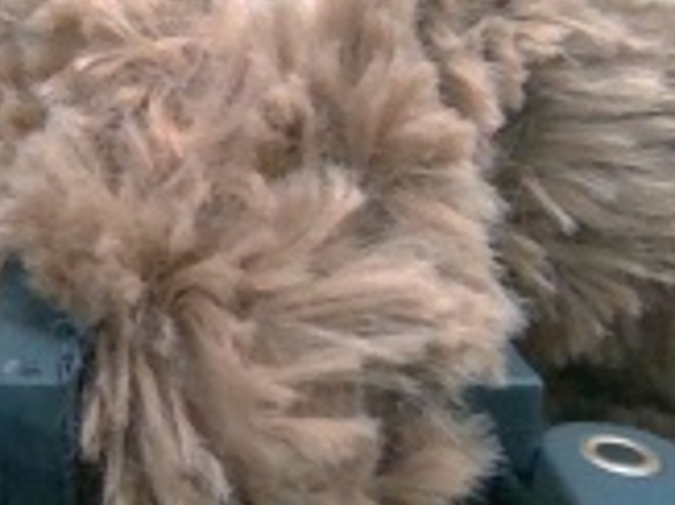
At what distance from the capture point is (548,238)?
9.5 centimetres

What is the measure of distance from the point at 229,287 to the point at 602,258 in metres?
0.040

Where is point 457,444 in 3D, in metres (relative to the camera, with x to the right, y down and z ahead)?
(0.009, 0.016, 0.076)

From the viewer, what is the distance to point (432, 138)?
7.9 centimetres

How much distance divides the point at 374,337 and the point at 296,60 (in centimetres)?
2.4

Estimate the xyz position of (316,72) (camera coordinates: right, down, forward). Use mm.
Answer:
(-2, -15, 79)

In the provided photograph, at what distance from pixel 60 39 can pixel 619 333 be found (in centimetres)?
6.5

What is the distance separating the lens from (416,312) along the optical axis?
76 mm

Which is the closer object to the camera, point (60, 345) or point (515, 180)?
point (60, 345)

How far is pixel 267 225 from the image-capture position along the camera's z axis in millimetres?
76

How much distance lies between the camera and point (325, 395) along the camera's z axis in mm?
74

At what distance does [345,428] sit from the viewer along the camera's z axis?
0.239 ft

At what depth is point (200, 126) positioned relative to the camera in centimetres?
7.7

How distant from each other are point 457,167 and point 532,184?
0.015 meters

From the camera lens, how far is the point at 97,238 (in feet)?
0.242

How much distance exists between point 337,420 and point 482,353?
0.013 meters

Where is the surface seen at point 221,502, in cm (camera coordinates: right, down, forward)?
(-0.9, 2.0, 7.1)

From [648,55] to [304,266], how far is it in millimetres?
40

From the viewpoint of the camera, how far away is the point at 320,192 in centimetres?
7.8
